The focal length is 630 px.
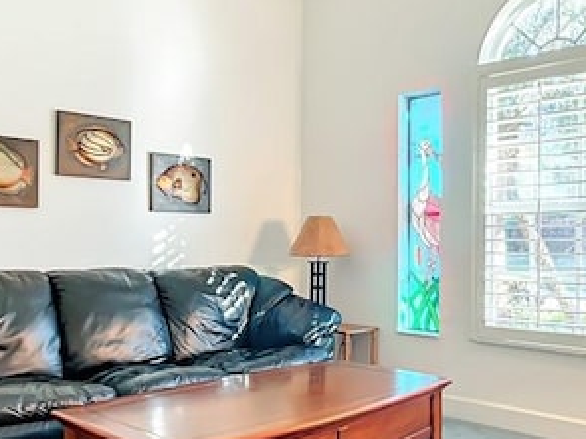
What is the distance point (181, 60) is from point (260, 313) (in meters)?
1.83

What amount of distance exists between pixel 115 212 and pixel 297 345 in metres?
1.43

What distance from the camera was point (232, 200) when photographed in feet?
15.7

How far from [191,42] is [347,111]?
120 centimetres

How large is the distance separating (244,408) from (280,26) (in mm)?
3520

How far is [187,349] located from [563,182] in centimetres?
240

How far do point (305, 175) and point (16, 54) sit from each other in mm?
2150

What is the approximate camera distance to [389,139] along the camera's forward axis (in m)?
4.49

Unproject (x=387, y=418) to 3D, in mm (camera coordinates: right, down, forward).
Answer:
(380, 790, 2463)

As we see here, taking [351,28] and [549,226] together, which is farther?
[351,28]

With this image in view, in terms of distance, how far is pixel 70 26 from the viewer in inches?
159

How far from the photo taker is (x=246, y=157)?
16.0ft

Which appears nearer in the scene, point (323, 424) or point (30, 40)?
point (323, 424)

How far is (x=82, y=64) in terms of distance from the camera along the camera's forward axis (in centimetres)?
408

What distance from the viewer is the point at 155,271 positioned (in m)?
4.14

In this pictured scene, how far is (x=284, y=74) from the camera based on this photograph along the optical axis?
5105mm

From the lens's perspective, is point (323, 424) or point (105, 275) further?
point (105, 275)

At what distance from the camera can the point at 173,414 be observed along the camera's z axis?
230cm

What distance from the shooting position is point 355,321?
467 centimetres

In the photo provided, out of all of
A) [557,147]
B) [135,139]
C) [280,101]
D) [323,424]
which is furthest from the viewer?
[280,101]

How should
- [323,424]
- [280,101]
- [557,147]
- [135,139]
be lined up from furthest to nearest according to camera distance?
[280,101] > [135,139] > [557,147] > [323,424]

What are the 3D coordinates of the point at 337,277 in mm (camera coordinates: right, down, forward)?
(362, 449, 4836)

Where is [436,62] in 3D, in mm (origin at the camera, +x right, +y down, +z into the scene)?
(977, -1058, 4172)
